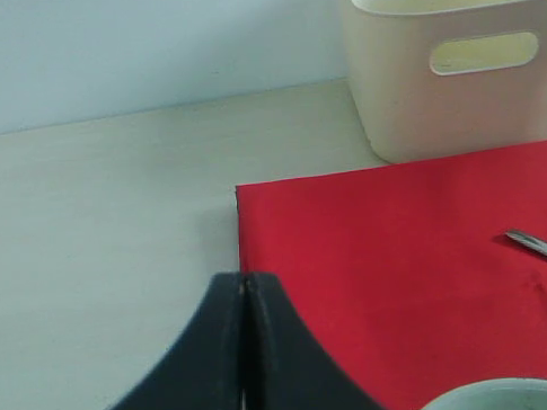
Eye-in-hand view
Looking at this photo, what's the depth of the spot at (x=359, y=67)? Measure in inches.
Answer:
21.6 inches
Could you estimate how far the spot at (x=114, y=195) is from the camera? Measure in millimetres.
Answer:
560 millimetres
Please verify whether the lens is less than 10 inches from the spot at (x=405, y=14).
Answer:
No
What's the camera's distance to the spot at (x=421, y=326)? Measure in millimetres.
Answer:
368 millimetres
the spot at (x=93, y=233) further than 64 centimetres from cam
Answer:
No
